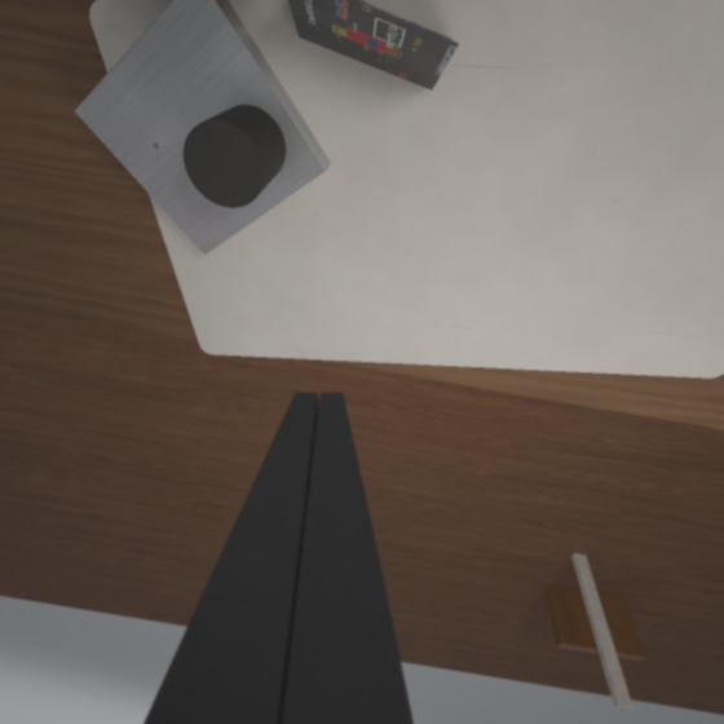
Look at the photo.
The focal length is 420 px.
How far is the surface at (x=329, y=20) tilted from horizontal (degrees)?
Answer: 67
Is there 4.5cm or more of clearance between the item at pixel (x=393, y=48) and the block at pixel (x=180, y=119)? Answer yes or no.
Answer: No.
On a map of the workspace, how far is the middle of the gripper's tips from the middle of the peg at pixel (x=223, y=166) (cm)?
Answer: 9.1
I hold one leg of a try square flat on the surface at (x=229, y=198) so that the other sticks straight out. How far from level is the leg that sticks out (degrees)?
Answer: 90
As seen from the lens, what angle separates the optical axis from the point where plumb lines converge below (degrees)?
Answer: 40
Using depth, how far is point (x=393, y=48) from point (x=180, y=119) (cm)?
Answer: 15.2
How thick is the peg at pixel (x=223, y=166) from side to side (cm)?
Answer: 5.0
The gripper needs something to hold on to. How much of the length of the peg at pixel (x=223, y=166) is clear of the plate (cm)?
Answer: 5.4
